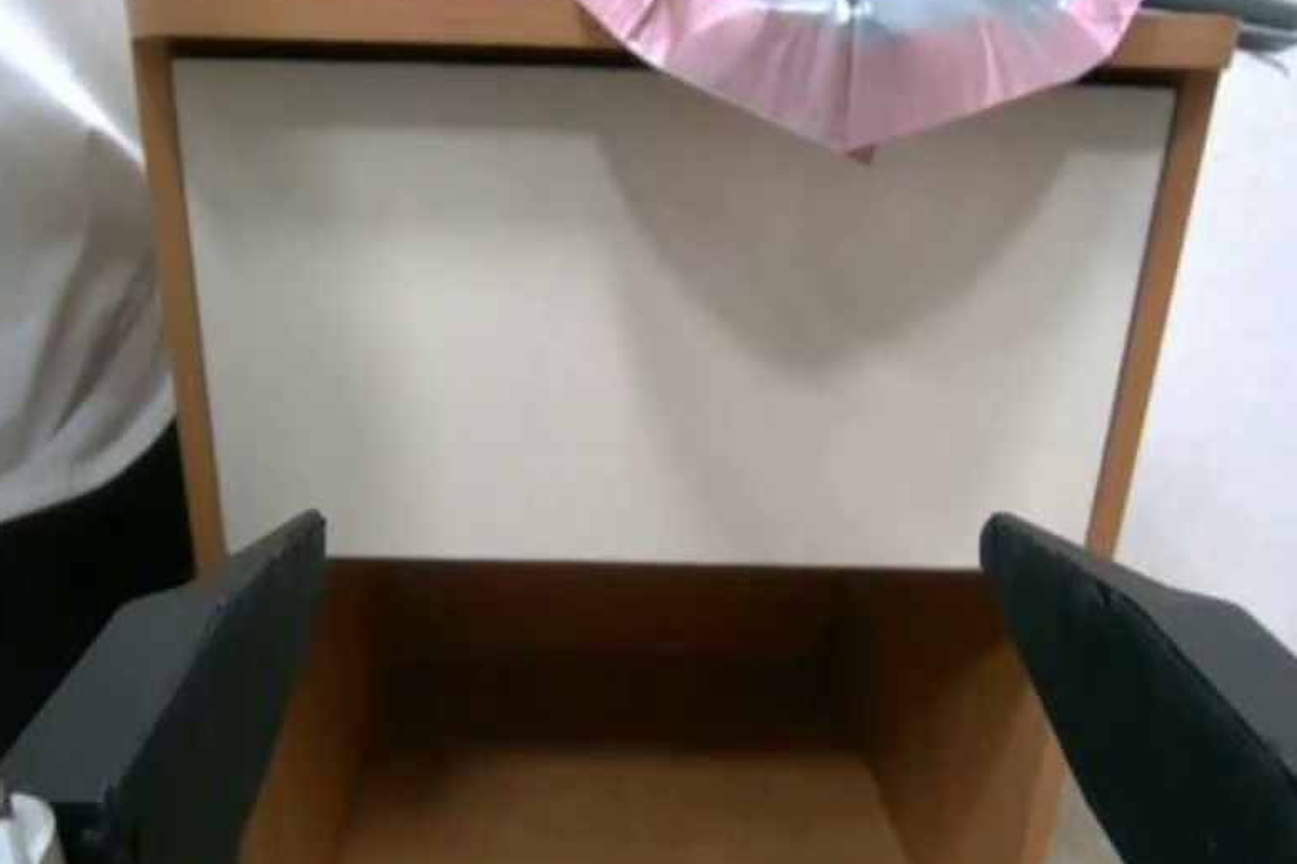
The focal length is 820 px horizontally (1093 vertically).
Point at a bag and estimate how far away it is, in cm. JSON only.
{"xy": [861, 24], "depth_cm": 23.0}
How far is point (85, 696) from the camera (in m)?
0.085
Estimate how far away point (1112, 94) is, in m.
0.285
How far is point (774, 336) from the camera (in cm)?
31.5
